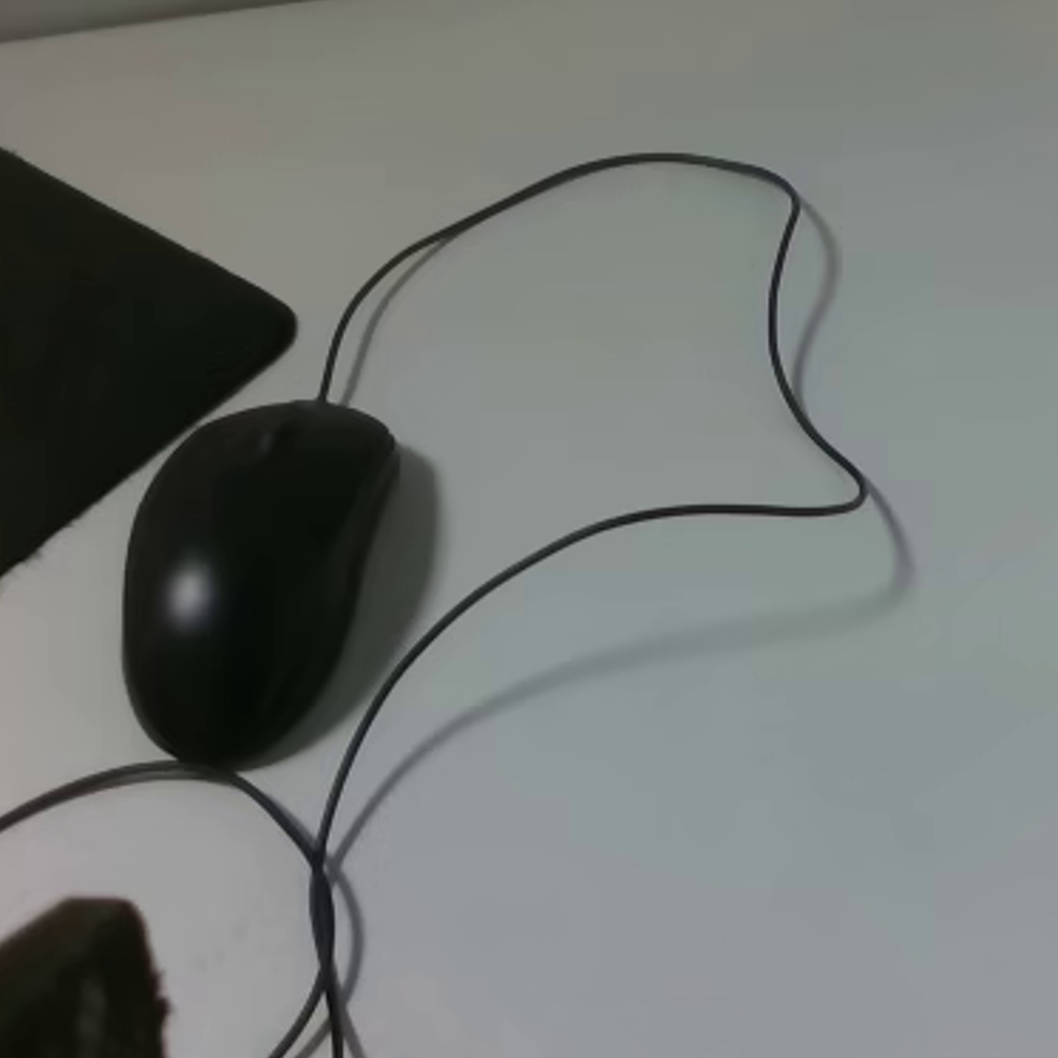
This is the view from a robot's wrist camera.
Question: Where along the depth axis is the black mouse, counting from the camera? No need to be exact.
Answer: About 45 cm

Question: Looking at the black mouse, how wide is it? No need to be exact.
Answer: About 6 cm

